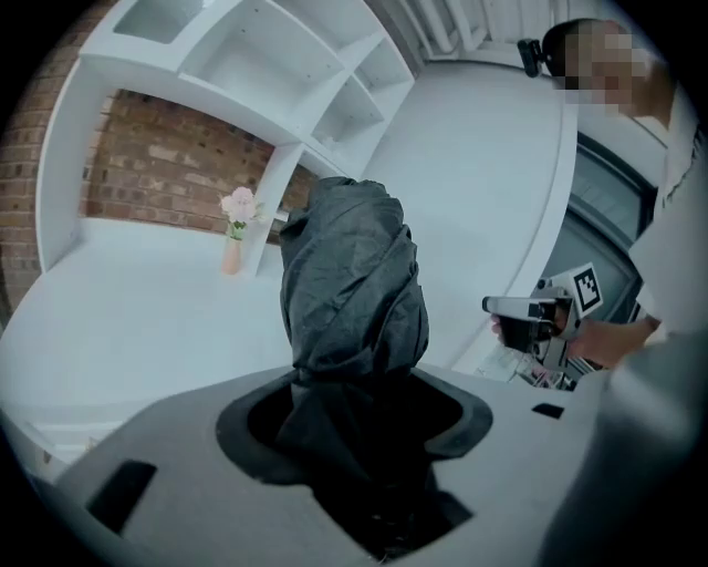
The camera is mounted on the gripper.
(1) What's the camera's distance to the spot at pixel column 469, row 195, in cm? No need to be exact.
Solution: About 67 cm
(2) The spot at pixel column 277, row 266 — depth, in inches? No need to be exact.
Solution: About 29 in
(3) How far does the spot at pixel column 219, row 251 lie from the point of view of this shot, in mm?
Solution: About 566 mm
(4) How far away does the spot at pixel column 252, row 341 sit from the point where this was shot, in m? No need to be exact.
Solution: About 0.34 m
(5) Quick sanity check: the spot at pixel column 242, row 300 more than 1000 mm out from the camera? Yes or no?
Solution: No
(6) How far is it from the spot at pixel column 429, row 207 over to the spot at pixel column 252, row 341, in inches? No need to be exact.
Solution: About 37 in
